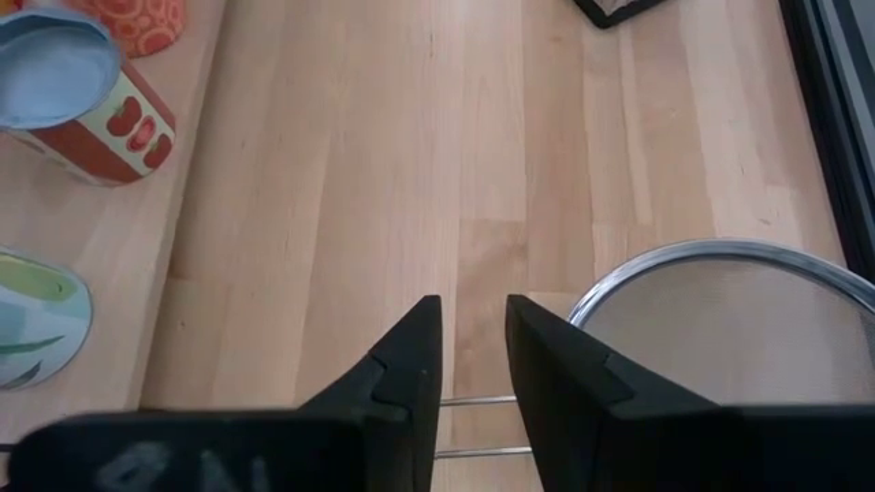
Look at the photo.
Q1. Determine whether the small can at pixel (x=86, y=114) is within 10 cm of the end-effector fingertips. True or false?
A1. false

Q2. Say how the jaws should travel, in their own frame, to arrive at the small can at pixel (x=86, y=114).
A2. 16.4 cm to the left, 4.2 cm up, 10.4 cm forward

